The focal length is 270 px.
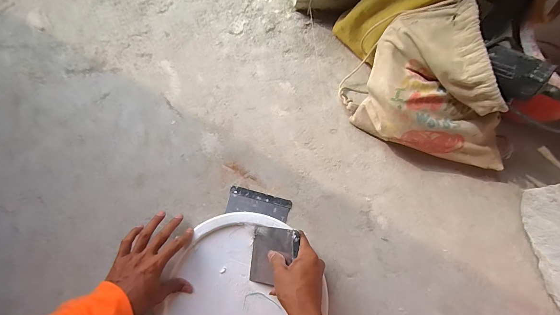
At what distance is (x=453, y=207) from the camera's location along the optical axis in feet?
1.808

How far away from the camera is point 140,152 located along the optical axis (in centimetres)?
53.9

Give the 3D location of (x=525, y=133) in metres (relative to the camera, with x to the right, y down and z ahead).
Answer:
(0.520, -0.050, 0.592)

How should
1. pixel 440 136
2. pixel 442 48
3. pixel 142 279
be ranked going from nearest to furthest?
pixel 142 279 < pixel 442 48 < pixel 440 136

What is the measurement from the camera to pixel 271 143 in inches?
21.92

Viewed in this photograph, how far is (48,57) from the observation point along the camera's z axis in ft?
1.890

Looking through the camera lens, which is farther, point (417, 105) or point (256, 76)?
point (256, 76)

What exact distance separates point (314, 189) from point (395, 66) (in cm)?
26.6

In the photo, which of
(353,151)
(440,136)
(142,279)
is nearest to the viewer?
(142,279)

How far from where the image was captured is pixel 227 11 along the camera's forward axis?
0.634m

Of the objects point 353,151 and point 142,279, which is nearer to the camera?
point 142,279

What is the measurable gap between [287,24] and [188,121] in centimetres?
32.4

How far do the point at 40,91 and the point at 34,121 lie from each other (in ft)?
0.224

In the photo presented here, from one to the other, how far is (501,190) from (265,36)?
60.0cm

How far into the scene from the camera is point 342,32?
59.7cm

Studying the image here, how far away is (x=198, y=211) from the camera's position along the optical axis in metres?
0.516

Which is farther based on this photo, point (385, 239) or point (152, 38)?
point (152, 38)

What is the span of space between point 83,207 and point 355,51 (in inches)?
25.53

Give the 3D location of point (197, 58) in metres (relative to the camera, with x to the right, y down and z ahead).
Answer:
(-0.185, -0.222, 0.600)

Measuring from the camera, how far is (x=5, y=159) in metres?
0.520

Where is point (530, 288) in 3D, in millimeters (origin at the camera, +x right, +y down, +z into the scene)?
(471, 247, 519)

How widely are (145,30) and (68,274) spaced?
53.0 cm

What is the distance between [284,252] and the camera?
1.509 ft
